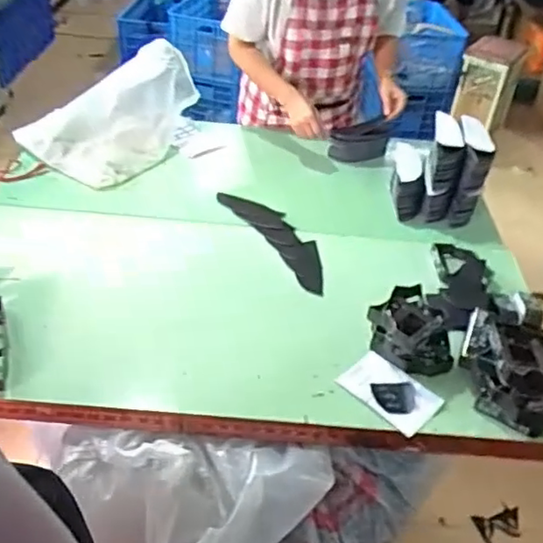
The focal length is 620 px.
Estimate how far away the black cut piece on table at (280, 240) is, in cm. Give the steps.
Edge pixels: (221, 192), (322, 296)
Real span ≈ 31.8 cm
Span in pixels = √((322 - 221)² + (296 - 192)²) = 145 px
Distance = focal length × real span / span in pixels = 620 × 31.8 / 145 = 136.0 cm
